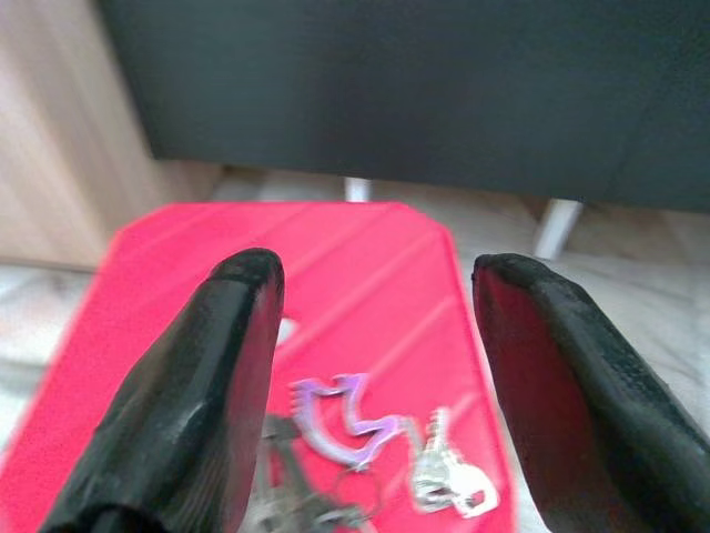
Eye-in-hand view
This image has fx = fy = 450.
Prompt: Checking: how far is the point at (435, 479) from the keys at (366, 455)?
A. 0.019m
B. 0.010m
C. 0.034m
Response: C

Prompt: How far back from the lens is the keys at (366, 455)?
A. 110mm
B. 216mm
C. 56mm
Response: B

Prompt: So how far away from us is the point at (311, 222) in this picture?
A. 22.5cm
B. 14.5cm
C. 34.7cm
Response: C

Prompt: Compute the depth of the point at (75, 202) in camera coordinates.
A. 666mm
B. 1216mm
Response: A

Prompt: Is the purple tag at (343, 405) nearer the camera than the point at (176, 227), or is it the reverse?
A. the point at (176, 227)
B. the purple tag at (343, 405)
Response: B

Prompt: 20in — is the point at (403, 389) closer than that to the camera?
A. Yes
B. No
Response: A

